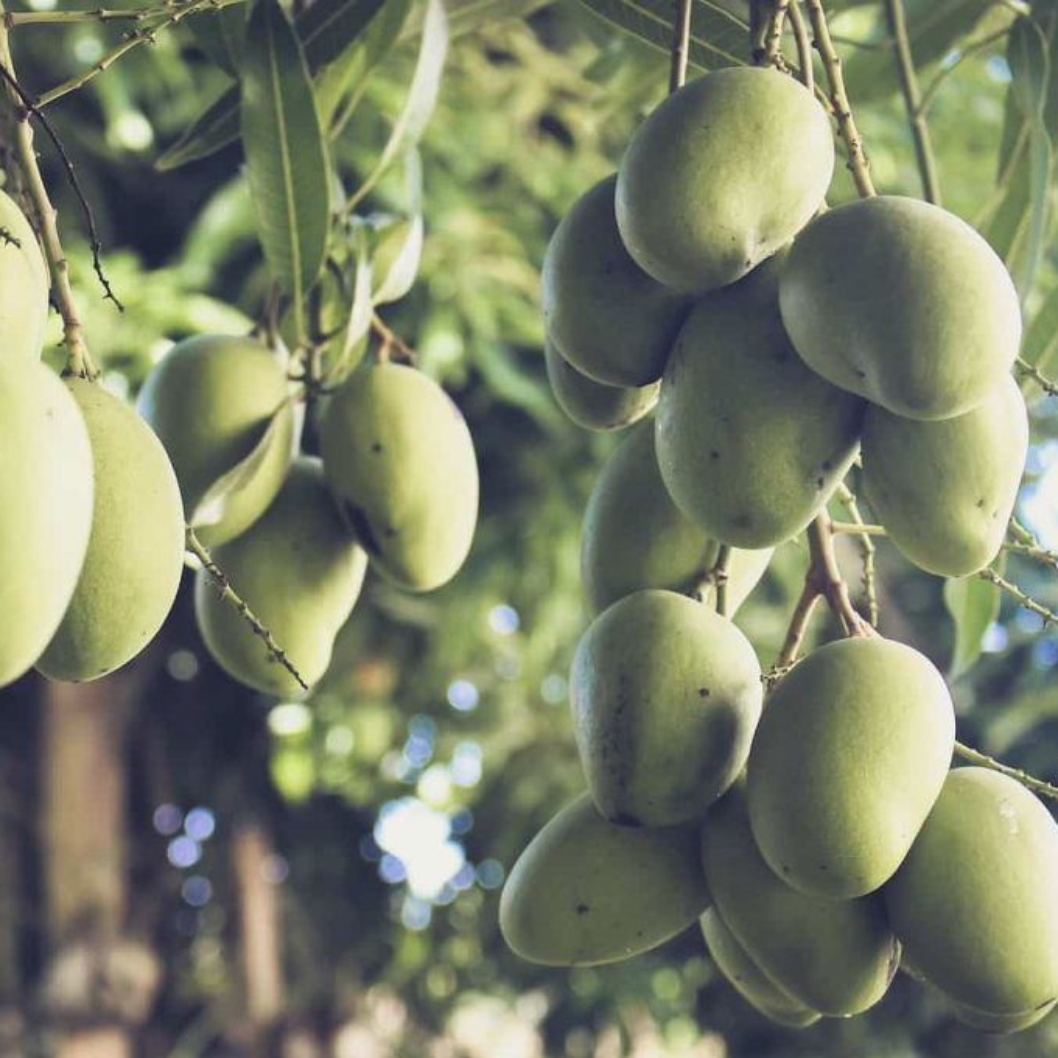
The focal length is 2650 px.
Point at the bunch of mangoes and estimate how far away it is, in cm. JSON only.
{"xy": [747, 473], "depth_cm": 91.9}
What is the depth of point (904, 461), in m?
0.939
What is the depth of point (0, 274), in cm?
86.4
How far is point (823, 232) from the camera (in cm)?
91.8
